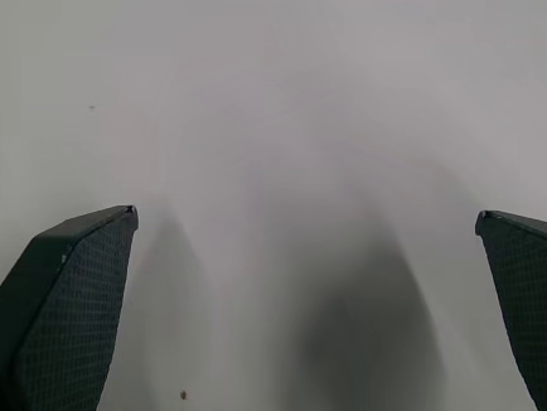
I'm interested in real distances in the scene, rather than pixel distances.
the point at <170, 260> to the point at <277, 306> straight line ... 26mm.
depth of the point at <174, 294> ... 107mm.
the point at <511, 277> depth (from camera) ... 91mm.
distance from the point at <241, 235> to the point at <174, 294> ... 21mm.
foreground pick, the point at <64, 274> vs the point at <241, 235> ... The point at <64, 274>.
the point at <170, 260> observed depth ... 111mm.
